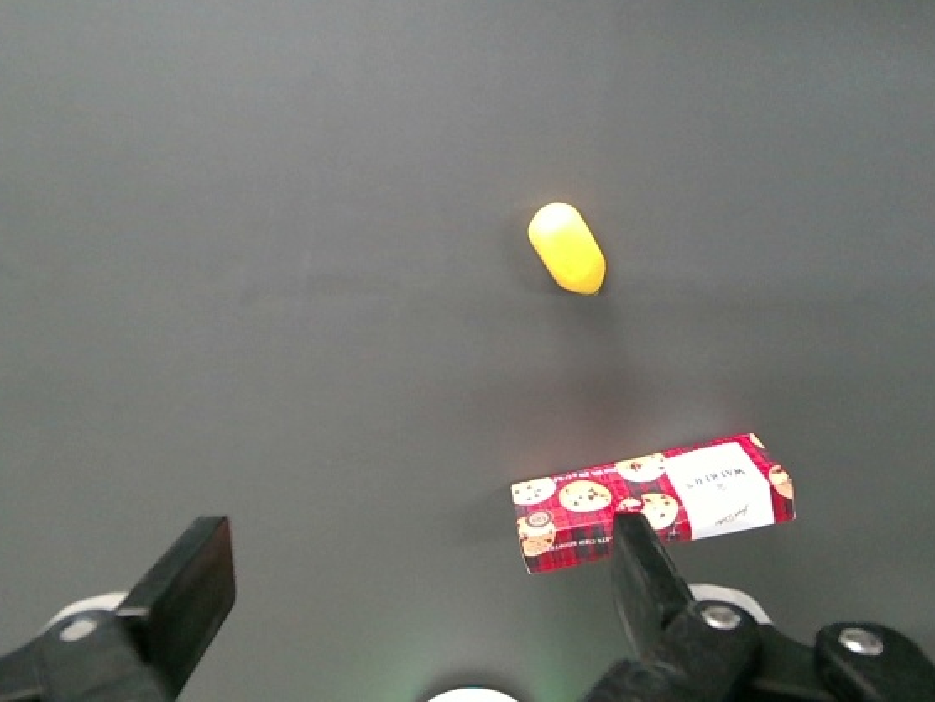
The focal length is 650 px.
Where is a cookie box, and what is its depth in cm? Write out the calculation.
Position in the image: (719, 487)
Edge pixels: (517, 529), (786, 473)
Apparent size = sqrt((786 - 517)**2 + (529 - 473)**2) = 275 px
Physical size ~ 25.5 cm
Depth = focal length * physical size / apparent size = 650 * 25.5 / 275 = 60.3 cm
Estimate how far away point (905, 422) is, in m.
0.62
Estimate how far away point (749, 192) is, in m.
0.57
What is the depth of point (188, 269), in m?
0.59
